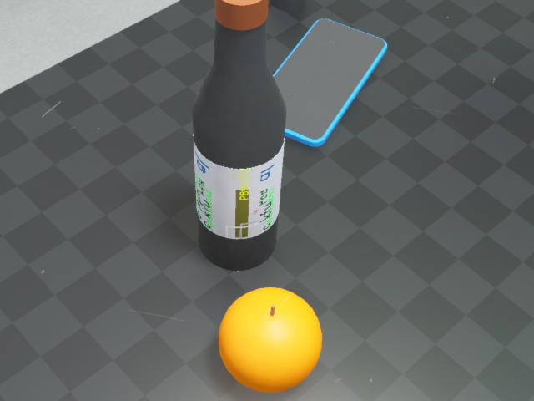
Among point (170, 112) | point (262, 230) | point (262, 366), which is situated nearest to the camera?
point (262, 366)

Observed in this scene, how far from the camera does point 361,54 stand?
2.474 ft

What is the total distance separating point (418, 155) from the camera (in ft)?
2.258

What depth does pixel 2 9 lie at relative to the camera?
223.9 cm

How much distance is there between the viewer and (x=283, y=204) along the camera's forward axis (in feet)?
2.131

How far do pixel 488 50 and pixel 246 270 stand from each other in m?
0.343

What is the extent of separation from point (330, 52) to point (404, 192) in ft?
0.553

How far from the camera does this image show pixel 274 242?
612mm

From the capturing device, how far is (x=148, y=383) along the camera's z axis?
1.798 ft

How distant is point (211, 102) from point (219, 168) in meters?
0.048

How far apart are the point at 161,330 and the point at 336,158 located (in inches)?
8.39

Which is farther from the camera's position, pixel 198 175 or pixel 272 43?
pixel 272 43

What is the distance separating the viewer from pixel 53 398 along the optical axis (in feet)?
1.767

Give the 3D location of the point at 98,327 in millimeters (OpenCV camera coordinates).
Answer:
(-118, 89, 573)

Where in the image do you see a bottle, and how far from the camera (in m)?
(239, 141), 0.500 m

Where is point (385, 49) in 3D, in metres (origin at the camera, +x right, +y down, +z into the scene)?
(0.111, -0.141, 0.764)

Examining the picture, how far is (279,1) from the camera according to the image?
2.613 ft

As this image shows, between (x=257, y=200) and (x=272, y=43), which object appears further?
(x=272, y=43)
